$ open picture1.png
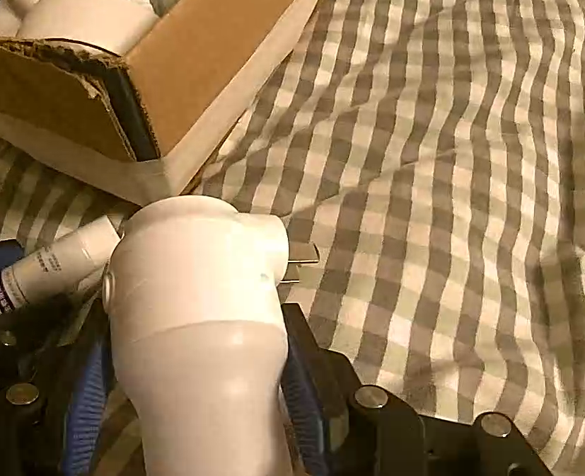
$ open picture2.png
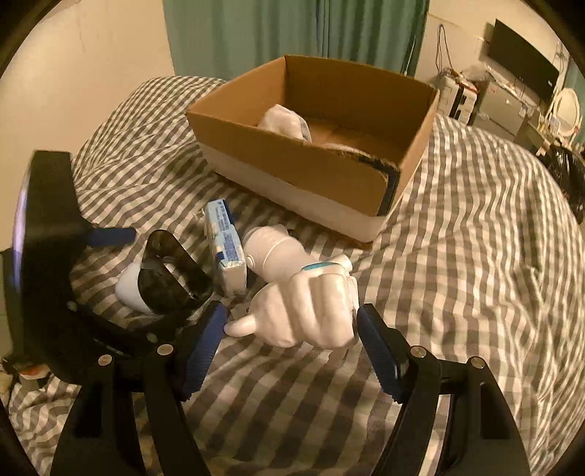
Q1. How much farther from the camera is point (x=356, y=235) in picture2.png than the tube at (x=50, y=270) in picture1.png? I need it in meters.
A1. 0.029 metres.

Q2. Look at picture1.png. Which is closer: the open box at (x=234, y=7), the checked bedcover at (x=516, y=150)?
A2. The open box.

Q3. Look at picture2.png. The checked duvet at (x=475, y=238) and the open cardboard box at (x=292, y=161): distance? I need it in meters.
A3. 0.193 metres.

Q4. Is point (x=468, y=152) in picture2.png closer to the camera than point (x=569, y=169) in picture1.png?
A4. No.

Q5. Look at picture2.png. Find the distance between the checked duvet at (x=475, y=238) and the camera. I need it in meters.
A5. 0.172 metres.

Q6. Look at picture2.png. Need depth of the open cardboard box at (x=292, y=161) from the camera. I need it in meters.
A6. 0.158 metres.

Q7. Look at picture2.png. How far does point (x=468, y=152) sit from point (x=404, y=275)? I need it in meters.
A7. 0.247 metres.

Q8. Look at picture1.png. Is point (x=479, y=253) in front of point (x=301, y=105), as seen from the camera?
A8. Yes.

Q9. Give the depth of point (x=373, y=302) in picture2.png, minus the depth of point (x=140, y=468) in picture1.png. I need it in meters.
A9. 0.053 metres.

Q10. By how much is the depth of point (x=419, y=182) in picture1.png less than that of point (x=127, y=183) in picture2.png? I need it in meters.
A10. 0.063 metres.

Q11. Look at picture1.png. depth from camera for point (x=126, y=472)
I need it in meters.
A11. 0.107 metres.

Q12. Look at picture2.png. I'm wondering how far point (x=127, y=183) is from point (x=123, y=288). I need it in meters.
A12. 0.168 metres.

